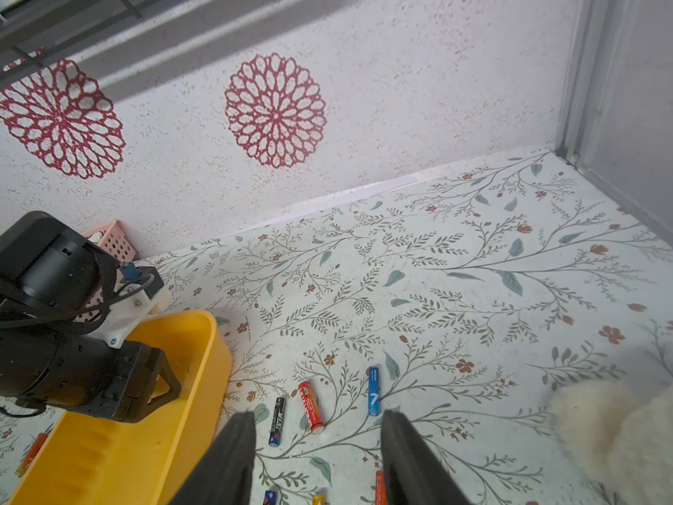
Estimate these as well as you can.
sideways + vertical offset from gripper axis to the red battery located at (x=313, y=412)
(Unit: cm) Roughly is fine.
1 cm left; 16 cm down
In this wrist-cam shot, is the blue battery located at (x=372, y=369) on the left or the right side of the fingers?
right
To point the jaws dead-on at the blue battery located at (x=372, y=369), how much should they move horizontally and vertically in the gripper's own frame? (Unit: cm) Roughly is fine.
5 cm right; 14 cm down
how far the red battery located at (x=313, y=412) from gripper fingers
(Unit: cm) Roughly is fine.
around 21 cm
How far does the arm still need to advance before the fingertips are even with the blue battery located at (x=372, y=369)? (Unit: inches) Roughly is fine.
around 7 in
